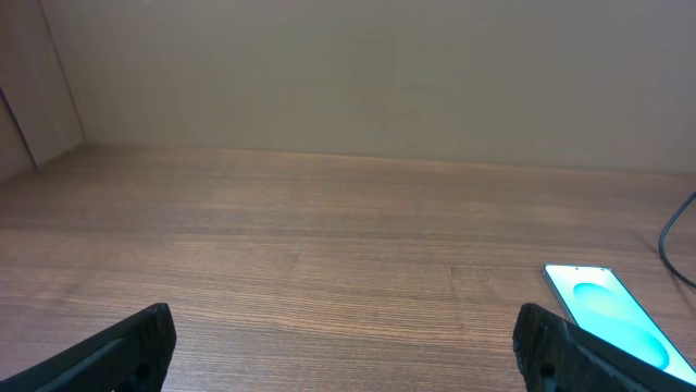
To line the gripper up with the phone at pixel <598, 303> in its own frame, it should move 0.24 m to the right and 0.16 m down.
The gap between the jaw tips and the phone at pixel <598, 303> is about 0.34 m.
